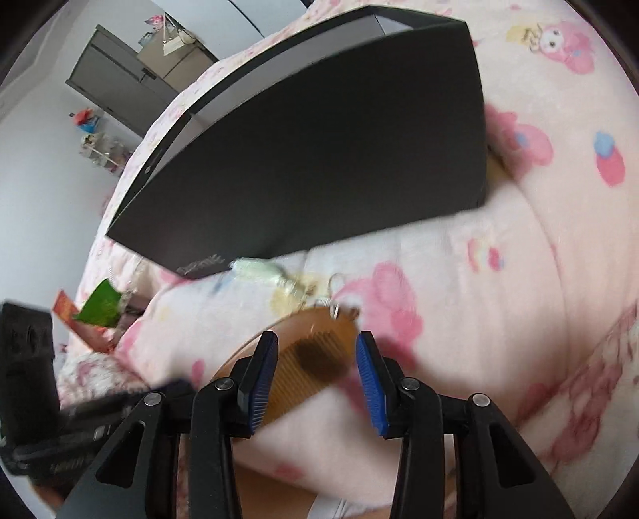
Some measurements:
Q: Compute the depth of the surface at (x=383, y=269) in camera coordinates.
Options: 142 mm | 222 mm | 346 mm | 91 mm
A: 142 mm
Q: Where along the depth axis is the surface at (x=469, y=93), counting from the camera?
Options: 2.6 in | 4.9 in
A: 2.6 in
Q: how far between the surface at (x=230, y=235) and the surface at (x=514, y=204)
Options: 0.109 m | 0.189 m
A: 0.189 m
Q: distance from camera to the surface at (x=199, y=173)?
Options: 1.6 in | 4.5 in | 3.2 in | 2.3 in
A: 4.5 in
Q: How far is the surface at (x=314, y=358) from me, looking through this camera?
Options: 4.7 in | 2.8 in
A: 4.7 in
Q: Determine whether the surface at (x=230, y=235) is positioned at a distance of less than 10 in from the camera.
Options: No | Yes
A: Yes
